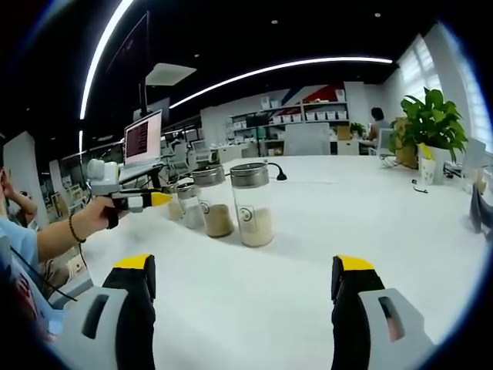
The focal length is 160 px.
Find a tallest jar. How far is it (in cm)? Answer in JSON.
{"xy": [249, 177], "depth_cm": 21.2}
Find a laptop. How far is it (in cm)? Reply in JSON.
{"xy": [142, 134], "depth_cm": 65.7}
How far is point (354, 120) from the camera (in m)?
3.666
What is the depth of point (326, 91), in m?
3.964
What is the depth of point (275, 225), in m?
0.296
